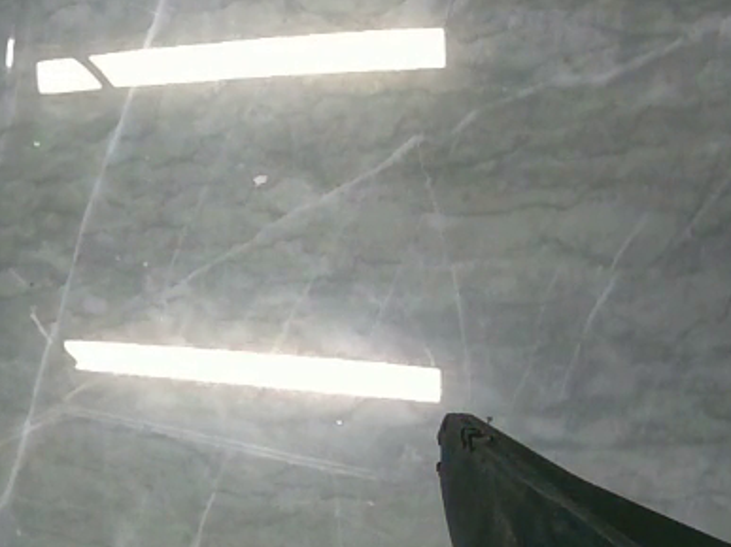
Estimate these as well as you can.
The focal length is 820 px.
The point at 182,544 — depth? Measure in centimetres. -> About 26.8 centimetres
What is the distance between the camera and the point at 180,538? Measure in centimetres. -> About 26.7 centimetres
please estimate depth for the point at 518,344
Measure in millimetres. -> About 218 millimetres
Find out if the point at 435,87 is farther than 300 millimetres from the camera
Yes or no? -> No
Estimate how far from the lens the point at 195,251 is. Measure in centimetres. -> About 24.3 centimetres
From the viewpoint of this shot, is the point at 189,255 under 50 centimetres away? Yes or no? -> Yes
